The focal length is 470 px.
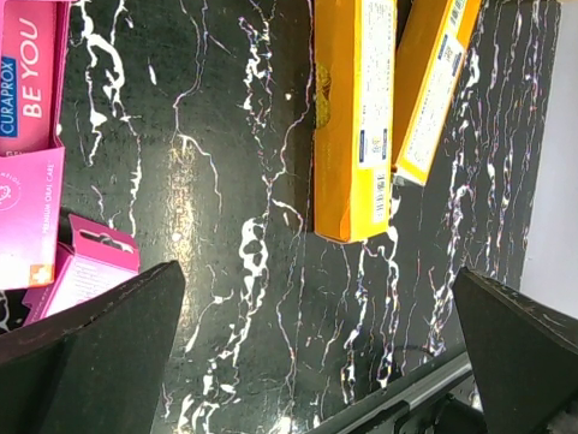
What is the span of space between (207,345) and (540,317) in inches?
10.34

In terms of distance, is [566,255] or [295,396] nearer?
[295,396]

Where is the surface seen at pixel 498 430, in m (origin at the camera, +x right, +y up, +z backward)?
(0.051, -0.053, -0.111)

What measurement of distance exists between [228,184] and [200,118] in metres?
0.047

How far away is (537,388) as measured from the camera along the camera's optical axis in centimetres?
9.0

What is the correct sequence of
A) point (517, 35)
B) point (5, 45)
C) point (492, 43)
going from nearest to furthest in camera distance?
point (5, 45) → point (492, 43) → point (517, 35)

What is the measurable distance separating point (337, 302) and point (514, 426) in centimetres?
31.5

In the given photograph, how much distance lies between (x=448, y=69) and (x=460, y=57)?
0.077 ft

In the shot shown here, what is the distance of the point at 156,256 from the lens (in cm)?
28.8

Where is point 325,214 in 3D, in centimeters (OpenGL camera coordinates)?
(2.8, 0.2, -36.4)

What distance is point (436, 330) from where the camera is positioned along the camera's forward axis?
56.2 cm

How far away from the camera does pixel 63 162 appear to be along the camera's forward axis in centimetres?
21.2

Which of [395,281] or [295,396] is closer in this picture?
[295,396]

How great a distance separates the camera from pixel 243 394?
0.357 m

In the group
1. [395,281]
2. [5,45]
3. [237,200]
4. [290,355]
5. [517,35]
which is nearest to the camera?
[5,45]

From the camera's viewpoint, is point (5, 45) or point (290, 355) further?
point (290, 355)

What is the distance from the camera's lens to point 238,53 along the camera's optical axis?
30.1cm

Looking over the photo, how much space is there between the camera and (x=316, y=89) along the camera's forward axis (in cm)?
34.9

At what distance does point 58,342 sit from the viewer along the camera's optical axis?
86mm

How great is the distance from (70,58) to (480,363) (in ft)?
0.747

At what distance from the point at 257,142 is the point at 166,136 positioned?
2.68 inches

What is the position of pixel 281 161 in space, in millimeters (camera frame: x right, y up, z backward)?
(-5, 40, -342)

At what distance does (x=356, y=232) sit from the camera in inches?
13.84
